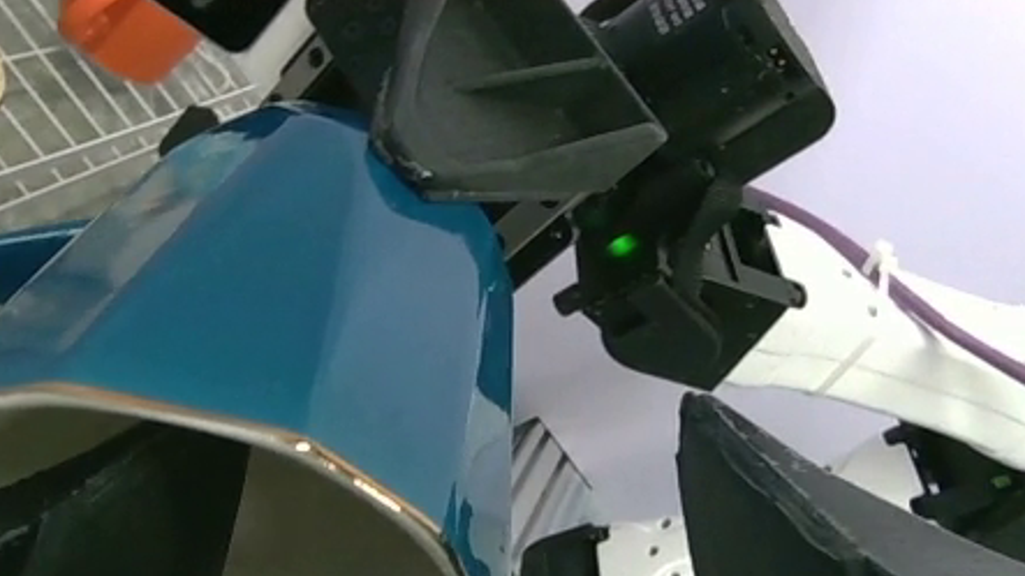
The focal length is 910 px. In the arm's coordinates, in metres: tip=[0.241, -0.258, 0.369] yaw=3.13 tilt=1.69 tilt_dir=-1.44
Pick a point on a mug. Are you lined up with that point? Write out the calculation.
Mug: at (295, 315)
Going straight down, the gripper lands at: (463, 407)
Offset right in the picture ≈ -0.041 m
Offset up in the picture ≈ -0.022 m (as if seen from straight overhead; perspective puts the point's pixel above the landing spot)
Picture right, in the arm's axes = (cos(yaw), sin(yaw)) = (cos(3.13), sin(3.13)) = (-1.000, 0.012)
Picture up, in the arm's axes = (-sin(yaw), cos(yaw)) = (-0.012, -1.000)
Move = offset right × picture right + offset up × picture up = -0.041 × (-1.000, 0.012) + (-0.022) × (-0.012, -1.000) = (0.041, 0.022) m
Goal = tip + move = (0.241, -0.258) + (0.041, 0.022) = (0.282, -0.236) m
Length of the move = √(0.041² + 0.022²) = 0.047 m
Lined up (within 0.02 m)? 0.047 ≥ 0.02, so no
